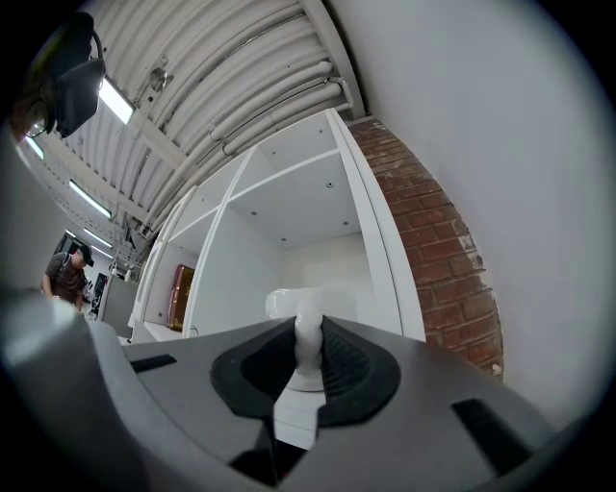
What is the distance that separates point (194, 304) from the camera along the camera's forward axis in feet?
0.625

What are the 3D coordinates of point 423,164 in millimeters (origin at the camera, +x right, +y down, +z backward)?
(487, -344, -480)

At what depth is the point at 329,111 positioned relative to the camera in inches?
13.36

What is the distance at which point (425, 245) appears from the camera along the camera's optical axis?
35.8 cm

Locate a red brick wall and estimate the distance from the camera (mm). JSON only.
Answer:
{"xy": [438, 251], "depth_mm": 334}

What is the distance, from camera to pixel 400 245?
0.109m

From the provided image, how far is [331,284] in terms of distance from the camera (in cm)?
36.5

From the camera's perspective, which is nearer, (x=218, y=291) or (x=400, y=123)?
(x=218, y=291)

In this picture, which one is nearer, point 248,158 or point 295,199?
point 295,199

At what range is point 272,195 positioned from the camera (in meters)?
0.287

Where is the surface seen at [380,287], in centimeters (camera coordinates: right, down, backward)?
(5.4, 3.2, -10.1)

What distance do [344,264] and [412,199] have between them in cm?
35.3

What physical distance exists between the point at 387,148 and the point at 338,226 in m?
0.603

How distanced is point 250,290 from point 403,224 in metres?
0.480

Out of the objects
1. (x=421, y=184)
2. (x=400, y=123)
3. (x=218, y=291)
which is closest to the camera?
(x=218, y=291)

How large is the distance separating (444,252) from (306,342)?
17.81 inches

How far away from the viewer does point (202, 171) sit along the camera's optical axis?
3.710 ft

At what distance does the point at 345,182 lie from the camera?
0.837 ft

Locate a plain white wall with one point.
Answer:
(500, 126)
